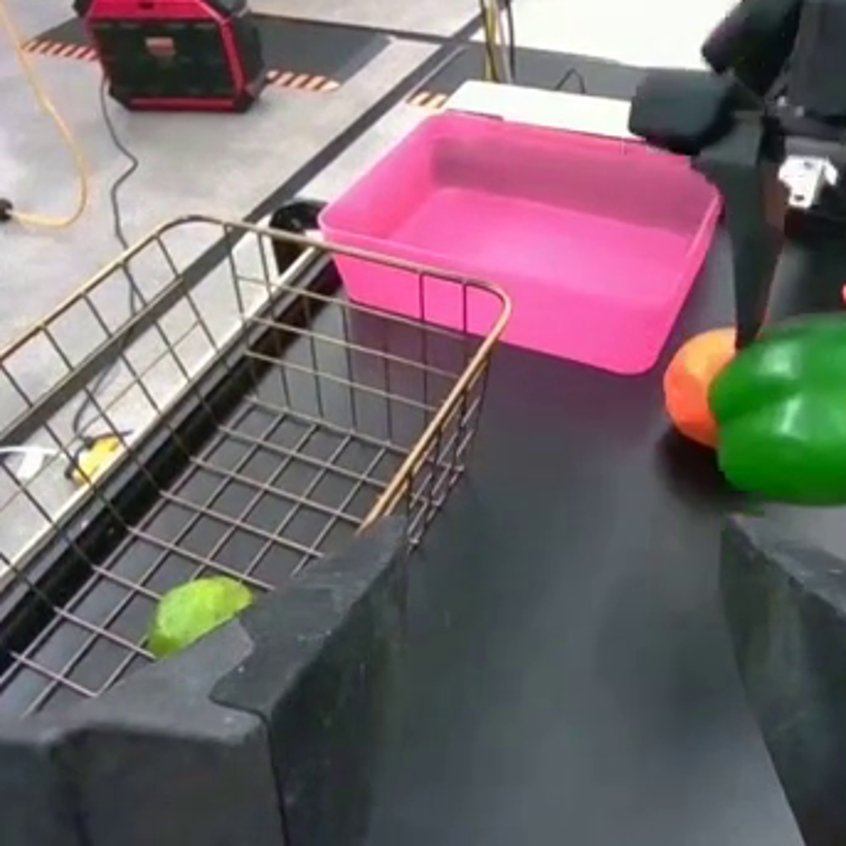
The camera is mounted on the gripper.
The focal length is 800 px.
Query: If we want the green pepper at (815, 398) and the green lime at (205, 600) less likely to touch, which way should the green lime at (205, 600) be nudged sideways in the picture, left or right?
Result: left
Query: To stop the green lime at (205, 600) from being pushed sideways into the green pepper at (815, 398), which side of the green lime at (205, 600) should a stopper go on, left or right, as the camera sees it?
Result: right
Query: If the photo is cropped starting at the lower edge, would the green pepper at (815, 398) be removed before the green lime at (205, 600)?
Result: no
